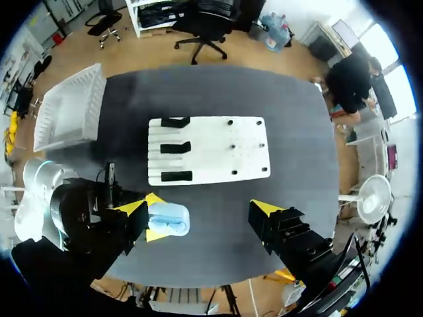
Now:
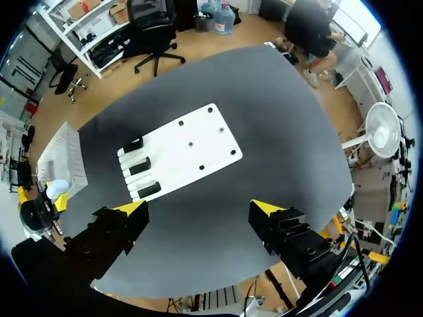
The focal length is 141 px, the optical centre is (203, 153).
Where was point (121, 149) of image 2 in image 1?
[157, 120]
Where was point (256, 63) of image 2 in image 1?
[304, 99]
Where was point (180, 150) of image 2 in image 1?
[220, 147]
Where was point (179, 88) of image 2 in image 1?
[236, 88]
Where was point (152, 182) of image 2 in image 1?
[181, 168]
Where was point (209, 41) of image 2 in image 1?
[255, 50]
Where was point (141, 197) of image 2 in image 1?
[163, 179]
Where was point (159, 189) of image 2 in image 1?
[189, 178]
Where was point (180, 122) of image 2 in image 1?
[230, 121]
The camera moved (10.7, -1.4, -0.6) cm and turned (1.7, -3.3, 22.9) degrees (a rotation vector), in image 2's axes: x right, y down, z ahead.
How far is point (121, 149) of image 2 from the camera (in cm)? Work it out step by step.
In image 1: (157, 120)
Lens distortion: too large to triangulate
Depth ~ 34.0 cm
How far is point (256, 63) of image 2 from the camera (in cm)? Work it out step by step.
In image 1: (304, 99)
Lens distortion: too large to triangulate
Depth ~ 38.0 cm
